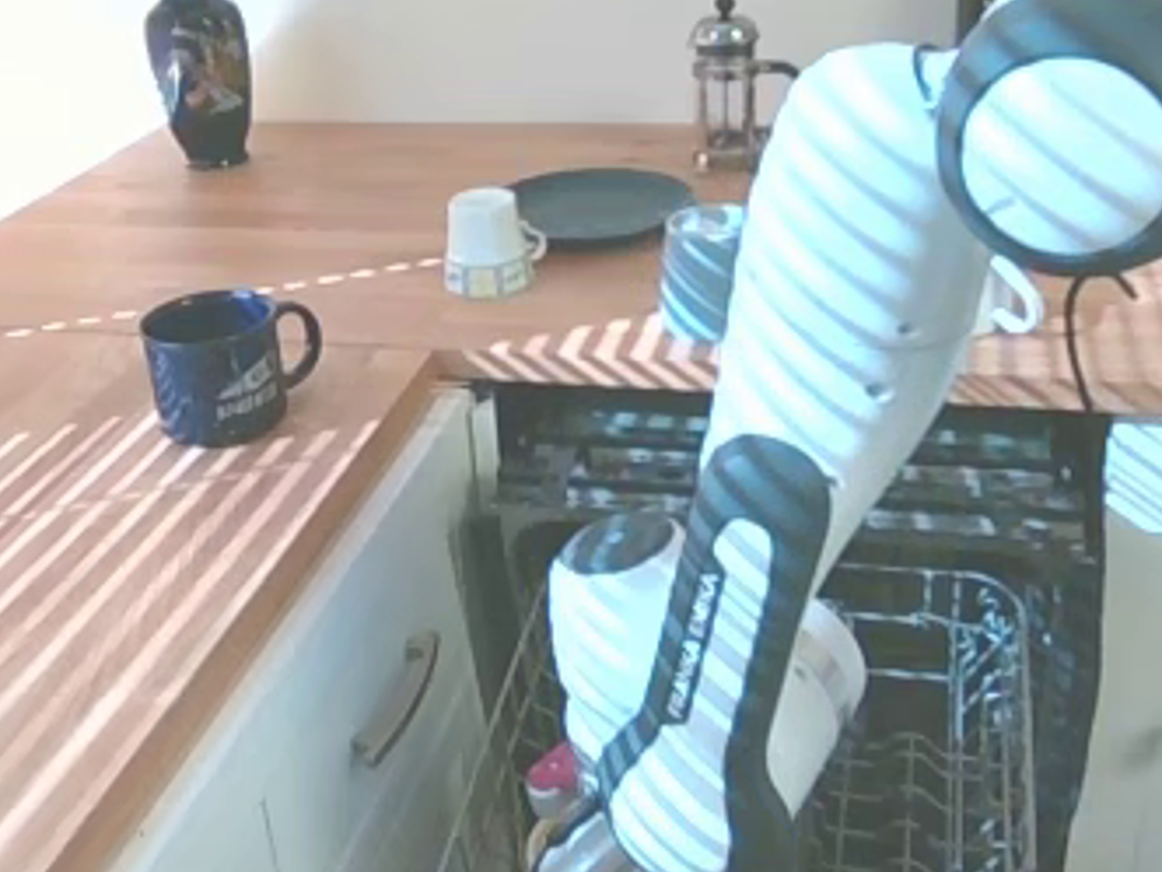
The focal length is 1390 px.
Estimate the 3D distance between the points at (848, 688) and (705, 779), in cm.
11.3
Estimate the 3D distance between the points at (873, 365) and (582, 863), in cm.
36.8
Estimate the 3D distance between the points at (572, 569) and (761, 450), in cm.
18.4
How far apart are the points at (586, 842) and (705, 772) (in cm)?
17.6
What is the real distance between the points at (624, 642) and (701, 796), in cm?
10.9
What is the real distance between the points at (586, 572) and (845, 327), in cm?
22.9
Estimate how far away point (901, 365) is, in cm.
62.3
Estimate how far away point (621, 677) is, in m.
0.775
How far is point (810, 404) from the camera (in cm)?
62.9
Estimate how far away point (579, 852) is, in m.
0.812
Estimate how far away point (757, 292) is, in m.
0.658
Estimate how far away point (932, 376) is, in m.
0.631
